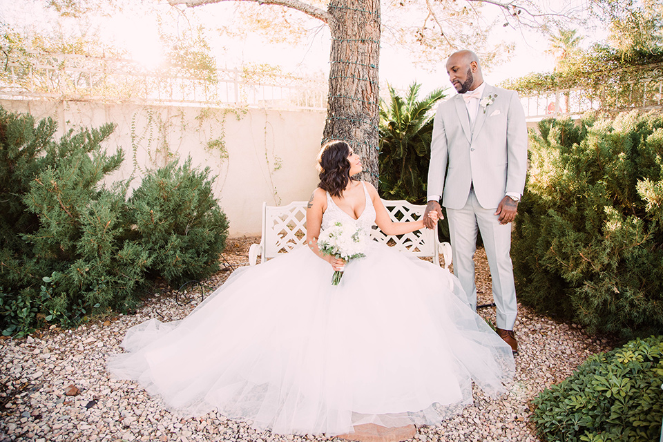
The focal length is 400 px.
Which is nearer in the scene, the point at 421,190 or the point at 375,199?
the point at 375,199

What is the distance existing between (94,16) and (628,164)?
21.2ft

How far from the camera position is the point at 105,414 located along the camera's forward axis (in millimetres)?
2338

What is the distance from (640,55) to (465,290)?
6.11m

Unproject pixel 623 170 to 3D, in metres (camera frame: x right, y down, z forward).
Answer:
(2.22, -0.38, 3.03)

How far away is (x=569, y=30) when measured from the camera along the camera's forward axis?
555 cm

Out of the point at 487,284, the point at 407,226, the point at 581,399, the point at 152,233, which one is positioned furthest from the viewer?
the point at 487,284

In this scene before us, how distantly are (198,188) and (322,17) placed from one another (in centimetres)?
228

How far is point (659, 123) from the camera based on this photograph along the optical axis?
3240mm

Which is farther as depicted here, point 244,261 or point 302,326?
point 244,261

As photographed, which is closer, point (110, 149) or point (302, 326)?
point (302, 326)

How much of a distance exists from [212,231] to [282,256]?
1.45 metres

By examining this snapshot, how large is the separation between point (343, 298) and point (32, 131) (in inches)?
134

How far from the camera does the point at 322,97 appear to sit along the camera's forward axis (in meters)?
7.23

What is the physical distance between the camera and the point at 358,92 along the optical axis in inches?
164

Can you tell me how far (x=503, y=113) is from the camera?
9.73 feet

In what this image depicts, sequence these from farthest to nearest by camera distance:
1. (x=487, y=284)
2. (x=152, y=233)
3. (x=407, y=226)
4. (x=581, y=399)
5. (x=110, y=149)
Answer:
1. (x=110, y=149)
2. (x=487, y=284)
3. (x=152, y=233)
4. (x=407, y=226)
5. (x=581, y=399)

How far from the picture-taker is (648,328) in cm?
289

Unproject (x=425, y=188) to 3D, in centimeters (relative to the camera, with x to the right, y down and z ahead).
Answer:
(136, -48, 579)

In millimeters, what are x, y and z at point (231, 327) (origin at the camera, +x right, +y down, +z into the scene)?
(-683, 726, 2732)

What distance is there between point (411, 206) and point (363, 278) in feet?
4.28

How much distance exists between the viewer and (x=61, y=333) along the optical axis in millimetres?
3316

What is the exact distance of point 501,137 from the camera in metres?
2.98
